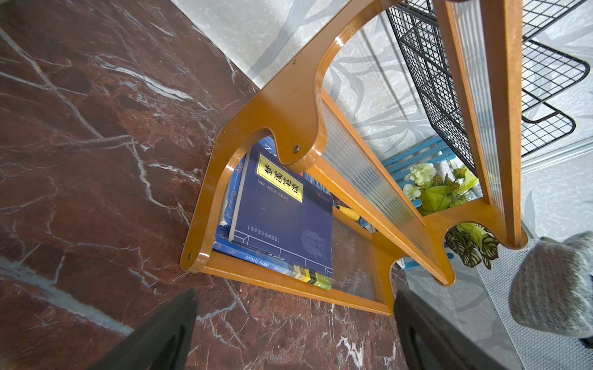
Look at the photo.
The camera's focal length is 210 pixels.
For a time-of-flight sensor at the lens, would the dark blue book @ [283, 219] or the bookshelf @ [291, 111] return its echo earlier? Answer the dark blue book @ [283, 219] or the bookshelf @ [291, 111]. Return JSON.
Answer: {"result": "the bookshelf"}
Should the photographer's focus distance for the bookshelf @ [291, 111] be set farther or nearer compared with that for the dark blue book @ [283, 219]? Return JSON.
Answer: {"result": "nearer"}
Scanning upward from the bottom edge of the image, which of the bookshelf @ [291, 111] or the dark blue book @ [283, 219] do you hit first? Return JSON.
Answer: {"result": "the dark blue book"}
